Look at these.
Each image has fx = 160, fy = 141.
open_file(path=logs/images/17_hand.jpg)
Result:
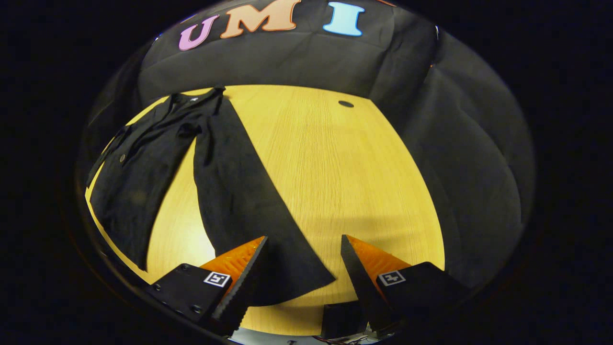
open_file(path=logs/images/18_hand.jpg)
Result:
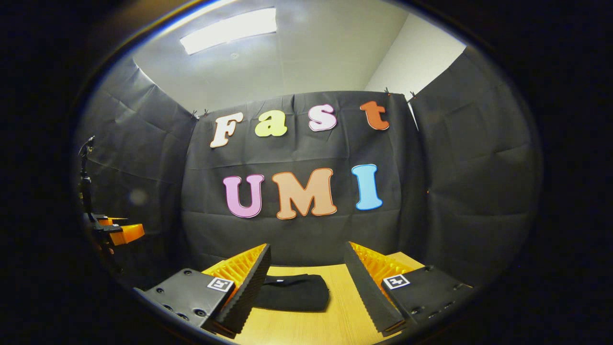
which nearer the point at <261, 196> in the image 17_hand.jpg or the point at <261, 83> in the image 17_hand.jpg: point at <261, 196> in the image 17_hand.jpg
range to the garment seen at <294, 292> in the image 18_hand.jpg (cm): 48.1
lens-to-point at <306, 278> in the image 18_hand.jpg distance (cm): 63.1
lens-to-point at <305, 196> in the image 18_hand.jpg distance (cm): 89.0
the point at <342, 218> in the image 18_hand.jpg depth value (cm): 85.6
